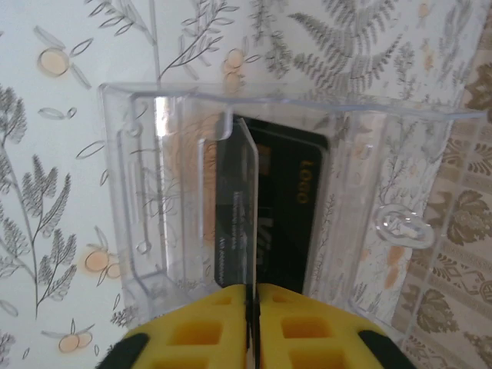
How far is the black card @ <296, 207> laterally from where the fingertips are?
For the black card @ <296, 207>: 0.015 m right.
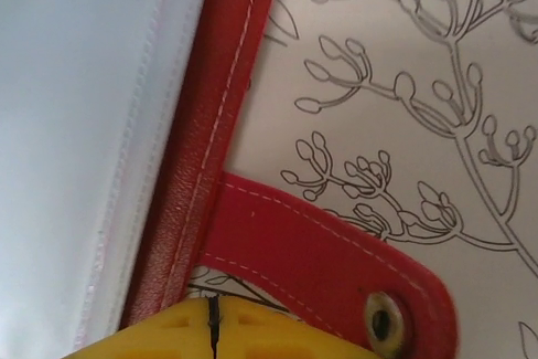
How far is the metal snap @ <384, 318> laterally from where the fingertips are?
For the metal snap @ <384, 318>: 0.032 m right.
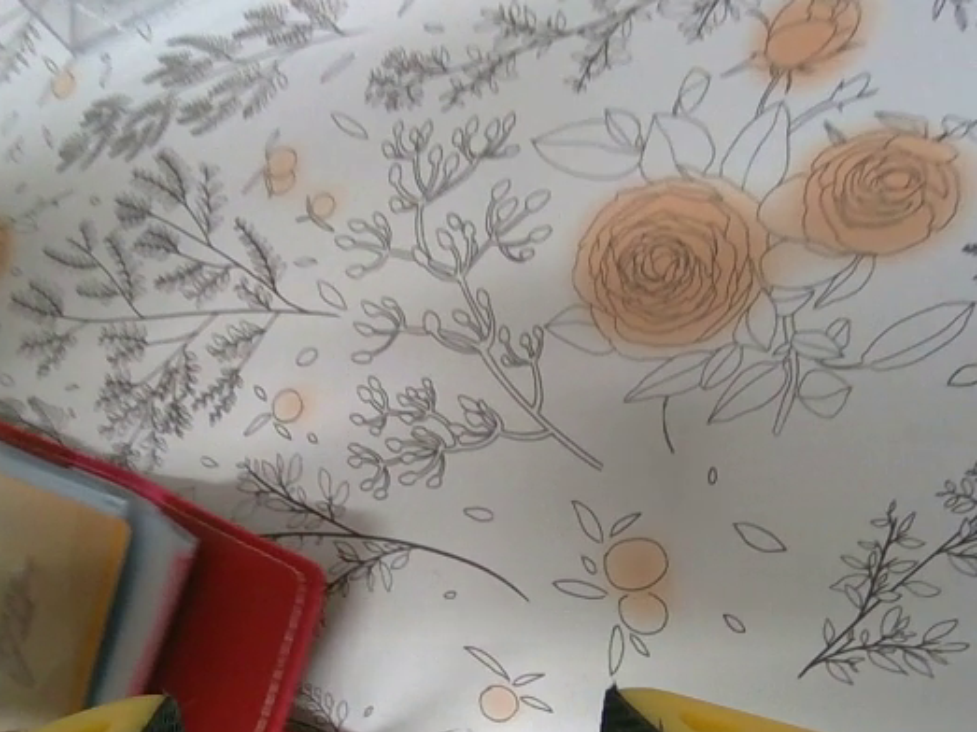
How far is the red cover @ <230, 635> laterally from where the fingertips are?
For the red cover @ <230, 635>: 0.037 m left.
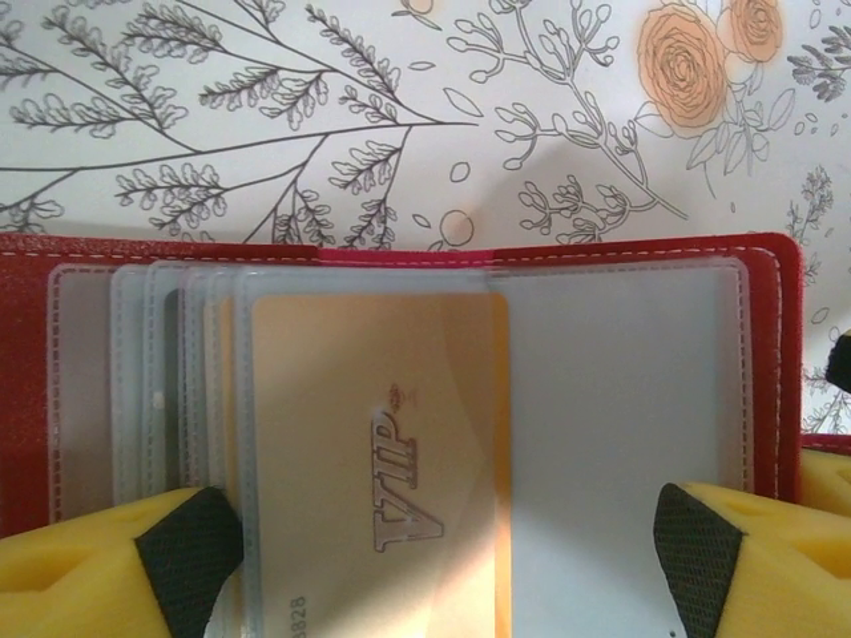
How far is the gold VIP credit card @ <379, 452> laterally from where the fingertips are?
For the gold VIP credit card @ <379, 452>: 0.011 m left.
